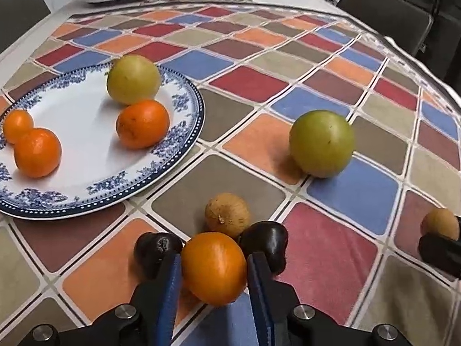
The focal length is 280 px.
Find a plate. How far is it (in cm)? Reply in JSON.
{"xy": [99, 173], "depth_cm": 19.6}
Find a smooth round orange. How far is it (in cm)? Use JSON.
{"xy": [38, 151], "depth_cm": 17.5}
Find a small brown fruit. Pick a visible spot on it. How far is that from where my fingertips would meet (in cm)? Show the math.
Where the fingertips would meet: pixel (213, 262), depth ≈ 13.1 cm
Small brown fruit: pixel (226, 213), depth ≈ 15.4 cm
Ahead = object depth - fingertip depth = 15.4 - 13.1 = 2.3 cm
Right of the fingertips ≈ 0.7 cm
Down from the fingertips ≈ -2.1 cm
Total distance = √(ahead² + right² + down²) = √(2.3² + 0.7² + (-2.1)²) = 3.2 cm
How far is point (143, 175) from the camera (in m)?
0.183
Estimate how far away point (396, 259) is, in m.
0.158
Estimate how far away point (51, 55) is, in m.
0.364
